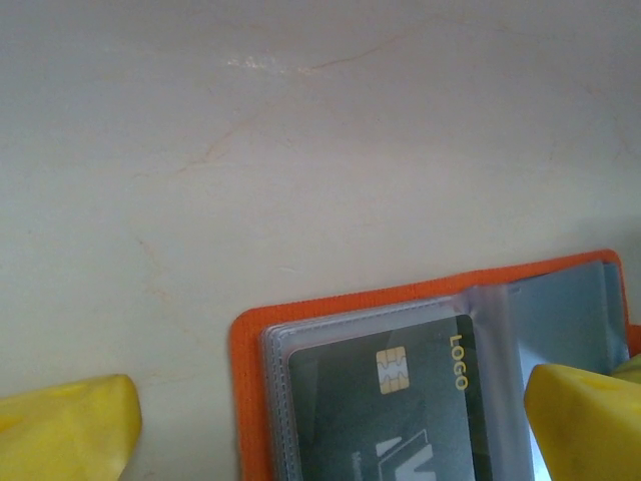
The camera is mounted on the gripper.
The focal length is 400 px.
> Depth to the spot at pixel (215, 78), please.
Relative to the camera, the spot at pixel (215, 78) sits at a depth of 10.2 cm.
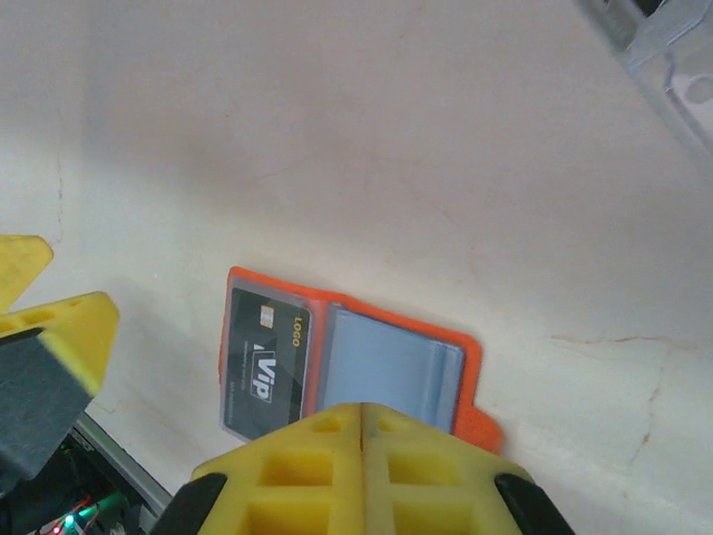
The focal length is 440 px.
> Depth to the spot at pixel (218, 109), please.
Relative to the camera, the spot at pixel (218, 109) sits at a depth of 26.0 cm.
